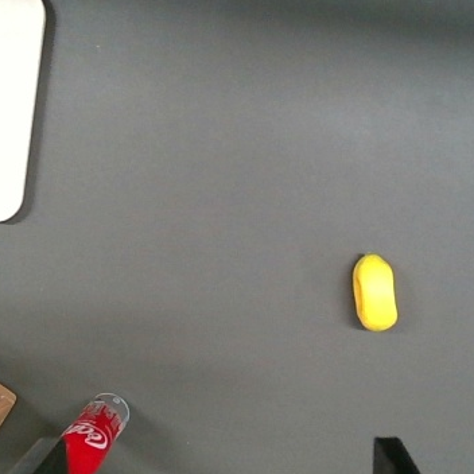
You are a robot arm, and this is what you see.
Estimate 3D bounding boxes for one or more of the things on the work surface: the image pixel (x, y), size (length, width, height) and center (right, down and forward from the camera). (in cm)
1. yellow object: [376, 306], [7.5, 4.0, 5.5], [14.9, 5.9, 57.1] cm

